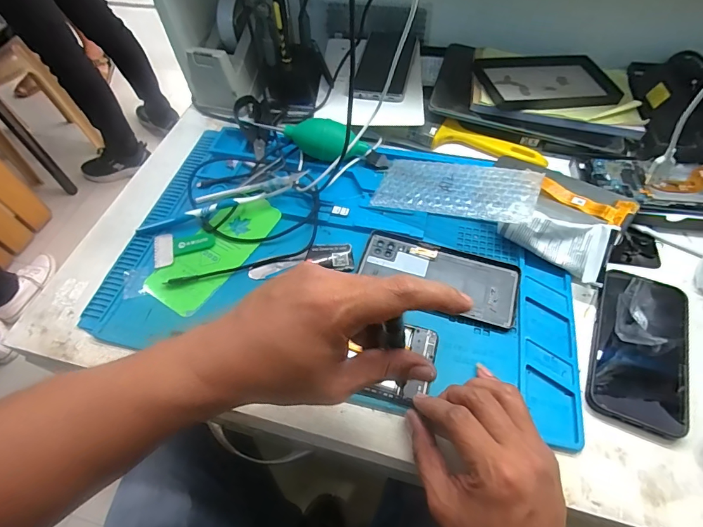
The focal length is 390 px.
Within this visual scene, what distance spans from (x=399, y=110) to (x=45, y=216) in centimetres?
153.8

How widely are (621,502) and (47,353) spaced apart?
0.520 m

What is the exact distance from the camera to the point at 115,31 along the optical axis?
1331mm

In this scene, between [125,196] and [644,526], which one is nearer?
[644,526]

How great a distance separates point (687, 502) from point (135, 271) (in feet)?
1.761

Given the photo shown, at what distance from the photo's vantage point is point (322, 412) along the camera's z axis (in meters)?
0.341

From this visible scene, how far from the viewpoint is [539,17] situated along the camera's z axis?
1.959ft

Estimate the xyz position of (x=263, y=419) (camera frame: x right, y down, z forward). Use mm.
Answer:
(-78, 139, 346)

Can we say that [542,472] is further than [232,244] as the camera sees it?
No

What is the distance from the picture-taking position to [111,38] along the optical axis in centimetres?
133.6

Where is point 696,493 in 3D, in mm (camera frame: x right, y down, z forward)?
(263, 176, 298)

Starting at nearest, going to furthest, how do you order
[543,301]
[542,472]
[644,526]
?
[542,472] → [644,526] → [543,301]

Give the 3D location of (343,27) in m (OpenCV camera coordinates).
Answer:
(-0.013, -0.378, 0.624)

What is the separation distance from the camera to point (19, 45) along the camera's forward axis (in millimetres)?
1278

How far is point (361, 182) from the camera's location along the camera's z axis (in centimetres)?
48.3

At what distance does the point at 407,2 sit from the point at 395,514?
0.715m

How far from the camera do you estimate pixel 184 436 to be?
1.828 feet

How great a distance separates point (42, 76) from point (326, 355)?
1732mm

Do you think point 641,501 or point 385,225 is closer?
point 641,501

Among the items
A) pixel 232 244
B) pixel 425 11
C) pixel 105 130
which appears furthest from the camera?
pixel 105 130

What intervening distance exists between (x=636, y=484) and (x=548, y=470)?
0.104 meters

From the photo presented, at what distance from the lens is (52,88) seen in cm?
147.3

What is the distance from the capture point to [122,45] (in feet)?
4.510
